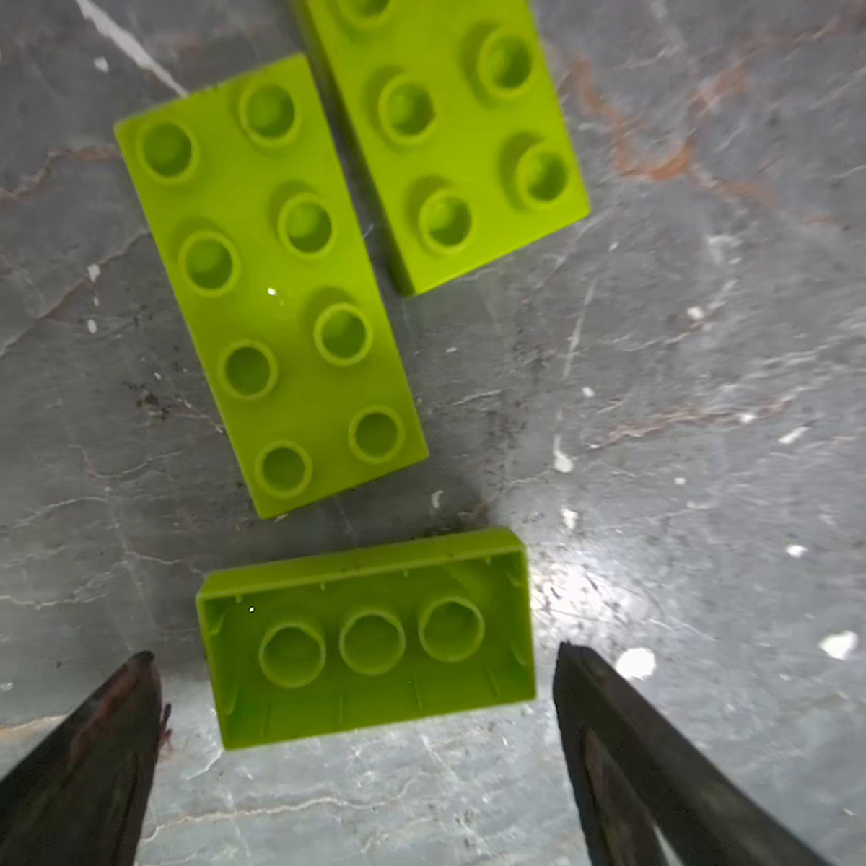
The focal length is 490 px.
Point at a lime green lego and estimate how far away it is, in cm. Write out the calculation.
Pixel: (232, 164)
Edge pixels: (187, 322), (367, 255)
Size in pixels = √((367 - 187)² + (322 - 255)²) = 192 px
True size ≈ 3.1 cm
Depth = focal length × true size / size in pixels = 490 × 3.1 / 192 = 7.9 cm
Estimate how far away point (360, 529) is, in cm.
10.6
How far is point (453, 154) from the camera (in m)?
0.077
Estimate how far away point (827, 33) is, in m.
0.096
